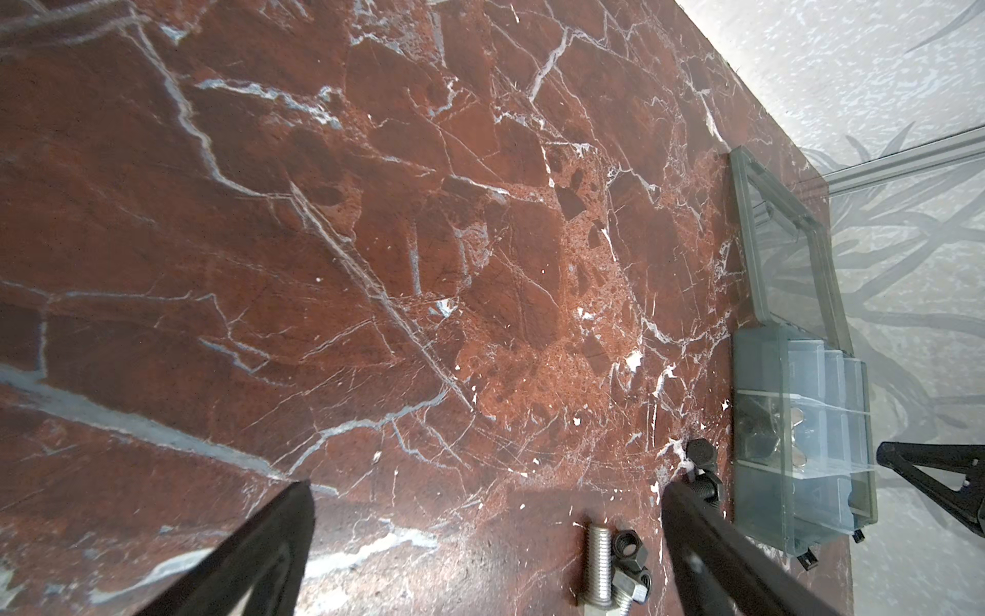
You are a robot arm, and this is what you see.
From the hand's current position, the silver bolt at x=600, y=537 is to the right.
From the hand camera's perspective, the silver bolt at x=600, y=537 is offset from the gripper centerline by 5.7 inches down.
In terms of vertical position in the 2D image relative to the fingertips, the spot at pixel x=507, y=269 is further up.
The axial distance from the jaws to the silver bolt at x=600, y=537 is 3.1 inches.
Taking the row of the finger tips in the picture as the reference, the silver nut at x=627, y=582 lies below it.
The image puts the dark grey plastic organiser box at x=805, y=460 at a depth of 13.7 inches.
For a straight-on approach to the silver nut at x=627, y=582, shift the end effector 3.5 inches right and 6.6 inches down.
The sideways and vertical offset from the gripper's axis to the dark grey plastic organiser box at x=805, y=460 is 12.5 inches right and 7.9 inches down.
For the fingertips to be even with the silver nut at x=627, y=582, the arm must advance 2.5 inches.
